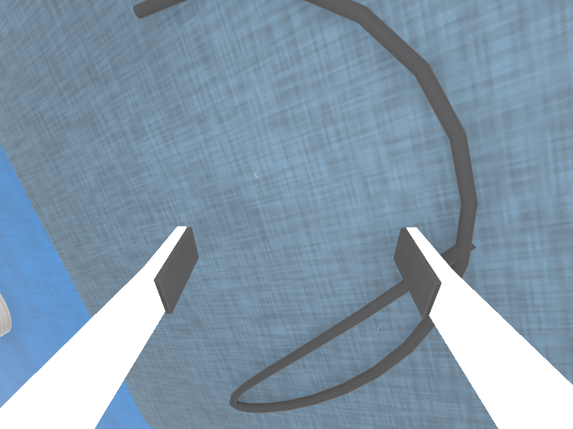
Distance from pixel (323, 79) to pixel (163, 368) in m? Just the number.
0.235
Now find how far pixel (58, 54) is from pixel (295, 15). Give it in m. Just the number.
0.142
Looking at this photo, what's the depth of pixel (252, 351) in m? Just the number.
0.170
Give me the range from the camera to pixel (323, 79). Give it in m. Just the number.
0.107
In this picture, how far from the camera is pixel (168, 170) in m? Just the number.
0.148
Could you work out the distance between pixel (168, 170) and pixel (212, 374) in m? Just the number.
0.148
closer one? pixel (163, 368) / pixel (58, 54)
pixel (58, 54)
